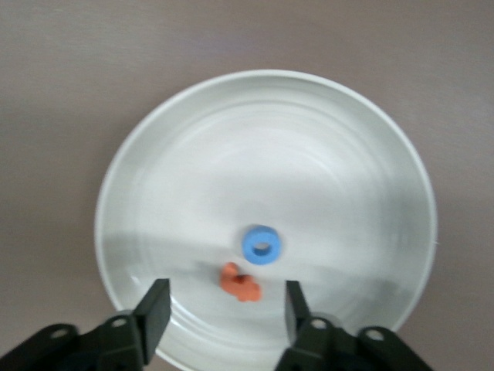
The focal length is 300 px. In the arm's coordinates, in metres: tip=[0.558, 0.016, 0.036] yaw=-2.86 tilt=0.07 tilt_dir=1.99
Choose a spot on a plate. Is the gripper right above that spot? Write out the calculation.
Plate: at (283, 151)
Going straight down, the gripper lands at: (231, 268)
Offset right in the picture ≈ 0.033 m
Offset up in the picture ≈ 0.076 m
Picture right, in the arm's axes = (cos(yaw), sin(yaw)) = (cos(-2.86), sin(-2.86)) = (-0.961, -0.278)
Picture up, in the arm's axes = (-sin(yaw), cos(yaw)) = (0.278, -0.961)
Move = offset right * picture right + offset up * picture up = 0.033 * (-0.961, -0.278) + 0.076 * (0.278, -0.961) = (-0.011, -0.082) m
Target = tip + move = (0.558, 0.016) + (-0.011, -0.082) = (0.547, -0.066) m
Distance to move = sqrt((-0.011)^2 + (-0.082)^2) = 0.083 m
Lined up (within 0.02 m)? 0.083 >= 0.02, so no
